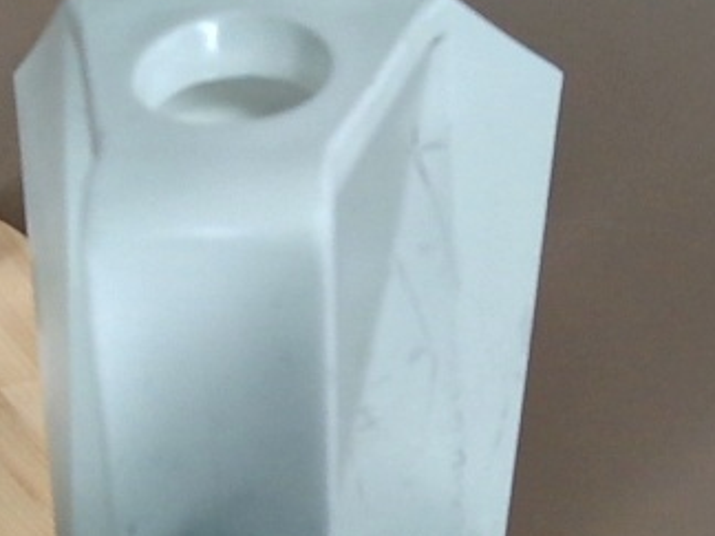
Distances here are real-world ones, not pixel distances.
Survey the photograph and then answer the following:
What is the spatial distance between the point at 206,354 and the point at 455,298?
0.138ft

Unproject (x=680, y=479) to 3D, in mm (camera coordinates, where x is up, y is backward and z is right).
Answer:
(-119, -477, 181)

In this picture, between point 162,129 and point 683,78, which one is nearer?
point 162,129

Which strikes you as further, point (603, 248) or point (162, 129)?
point (603, 248)

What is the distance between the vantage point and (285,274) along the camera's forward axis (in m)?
0.090

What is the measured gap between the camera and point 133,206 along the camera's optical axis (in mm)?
87

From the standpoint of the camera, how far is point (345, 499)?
0.367ft

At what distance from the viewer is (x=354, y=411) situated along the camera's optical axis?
0.356ft

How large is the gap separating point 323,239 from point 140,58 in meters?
0.033

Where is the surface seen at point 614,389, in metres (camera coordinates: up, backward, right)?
(-0.066, -0.461, 0.138)

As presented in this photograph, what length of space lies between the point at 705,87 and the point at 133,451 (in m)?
0.436

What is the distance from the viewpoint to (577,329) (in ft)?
1.483

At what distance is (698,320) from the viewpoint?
0.471m

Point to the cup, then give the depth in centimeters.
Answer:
(290, 413), 9.5 centimeters

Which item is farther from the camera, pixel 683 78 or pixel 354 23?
pixel 683 78

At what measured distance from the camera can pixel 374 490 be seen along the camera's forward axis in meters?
0.116

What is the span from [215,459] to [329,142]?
0.038 meters

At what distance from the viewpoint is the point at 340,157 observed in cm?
9.6
